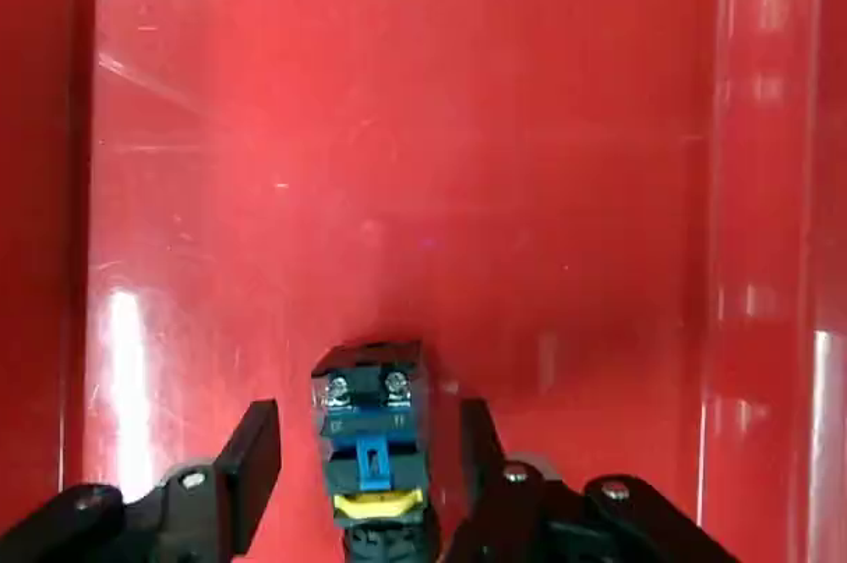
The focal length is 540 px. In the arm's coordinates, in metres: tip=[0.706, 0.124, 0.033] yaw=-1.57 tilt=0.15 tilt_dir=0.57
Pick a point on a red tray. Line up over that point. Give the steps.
Red tray: at (529, 131)
Going straight down, the gripper lands at: (372, 420)
Offset right in the picture ≈ 0.048 m
Offset up in the picture ≈ 0.086 m
Picture right, in the arm's axes = (cos(yaw), sin(yaw)) = (cos(-1.57), sin(-1.57)) = (0.001, -1.000)
Picture up, in the arm's axes = (-sin(yaw), cos(yaw)) = (1.000, 0.001)
Move = offset right · picture right + offset up · picture up = 0.048 · (0.001, -1.000) + 0.086 · (1.000, 0.001) = (0.086, -0.048) m
New position = tip + move = (0.706, 0.124) + (0.086, -0.048) = (0.792, 0.076) m
Length of the move = √(0.086² + (-0.048)²) = 0.098 m
Lined up before moving (within 0.02 m)? 0.098 ≥ 0.02, so no
